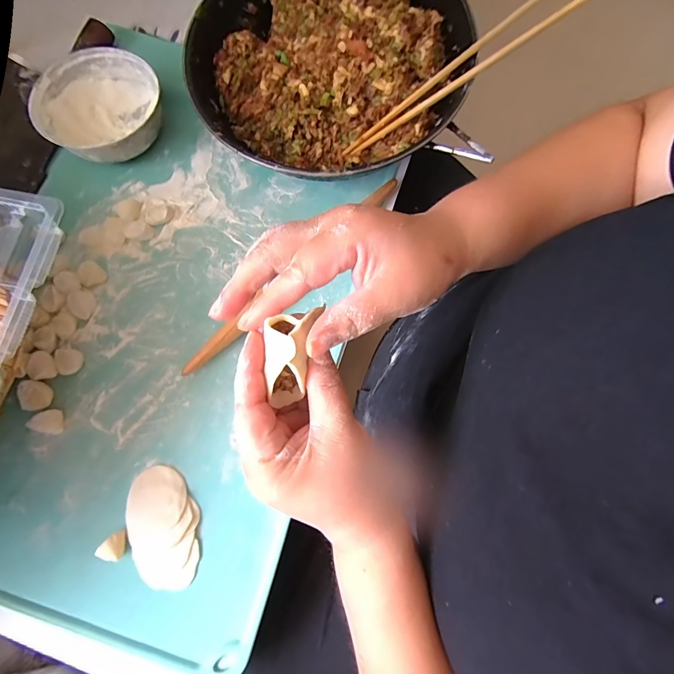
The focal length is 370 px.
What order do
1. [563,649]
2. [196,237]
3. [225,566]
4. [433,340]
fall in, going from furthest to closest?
[196,237] → [225,566] → [433,340] → [563,649]

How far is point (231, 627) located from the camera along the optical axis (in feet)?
1.140

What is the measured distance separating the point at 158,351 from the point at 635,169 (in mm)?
452

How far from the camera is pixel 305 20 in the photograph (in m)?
0.423

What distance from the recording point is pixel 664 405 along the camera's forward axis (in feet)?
0.479

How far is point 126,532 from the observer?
36.4 cm

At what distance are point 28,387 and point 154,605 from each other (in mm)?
259

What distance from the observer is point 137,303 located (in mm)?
427

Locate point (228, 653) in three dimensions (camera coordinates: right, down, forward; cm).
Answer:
(-10.1, 29.3, 34.1)

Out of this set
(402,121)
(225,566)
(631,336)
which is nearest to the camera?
(631,336)

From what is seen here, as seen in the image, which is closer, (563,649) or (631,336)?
(563,649)

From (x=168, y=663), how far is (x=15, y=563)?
181 millimetres

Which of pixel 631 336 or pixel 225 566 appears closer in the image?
pixel 631 336

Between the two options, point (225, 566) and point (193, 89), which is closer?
point (225, 566)

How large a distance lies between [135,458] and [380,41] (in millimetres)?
518

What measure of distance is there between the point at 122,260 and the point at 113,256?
0.013 m

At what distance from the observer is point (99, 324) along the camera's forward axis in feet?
1.382

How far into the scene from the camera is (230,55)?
0.431 meters

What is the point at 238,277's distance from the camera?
195 mm

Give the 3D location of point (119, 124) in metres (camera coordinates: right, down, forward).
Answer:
(-0.286, -0.280, 0.485)

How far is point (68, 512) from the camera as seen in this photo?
37.5 centimetres

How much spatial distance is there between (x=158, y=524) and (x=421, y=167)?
0.531 metres

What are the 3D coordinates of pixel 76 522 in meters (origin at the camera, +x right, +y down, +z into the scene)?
(-0.263, 0.188, 0.372)
